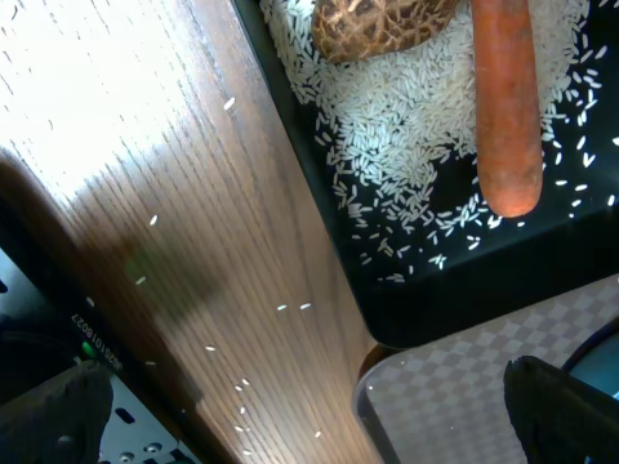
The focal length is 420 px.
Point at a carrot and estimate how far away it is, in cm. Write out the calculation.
Pixel: (510, 173)
Endpoints: (478, 108), (538, 106)
Size in the image = √((538 − 478)² + (108 − 106)²) = 60 px
Physical size ≈ 2.5 cm
Depth = focal length × physical size / size in the image = 420 × 2.5 / 60 = 17.5 cm
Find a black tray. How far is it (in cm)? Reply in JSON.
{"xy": [533, 262], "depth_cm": 24.2}
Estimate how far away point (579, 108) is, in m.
0.21
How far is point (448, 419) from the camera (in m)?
0.34
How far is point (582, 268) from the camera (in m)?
0.23
